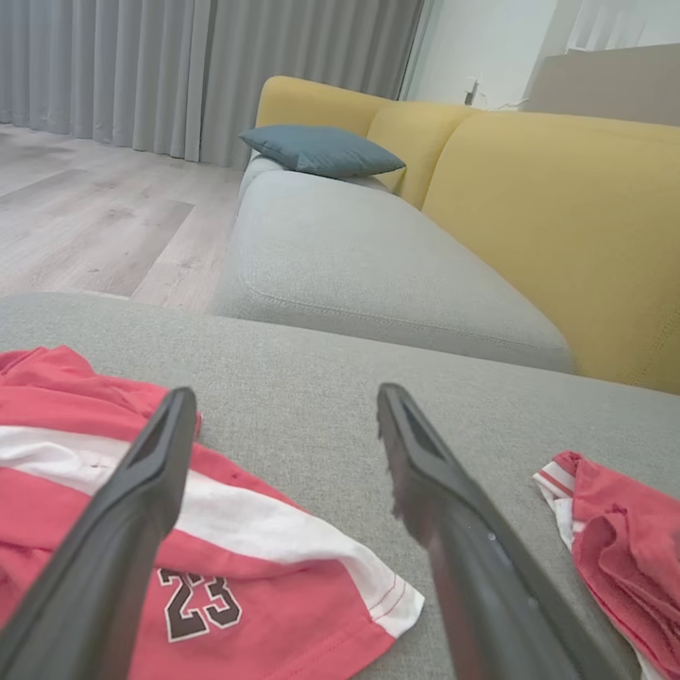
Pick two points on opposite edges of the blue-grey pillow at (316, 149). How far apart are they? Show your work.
Physical size: about 65.0 cm
Edge pixels: (241, 137), (404, 164)
Size in the image = sqrt((404 - 241)^2 + (164 - 137)^2) = 165 px
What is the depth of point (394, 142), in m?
2.048
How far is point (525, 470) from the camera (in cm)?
32.2
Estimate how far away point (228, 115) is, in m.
3.452
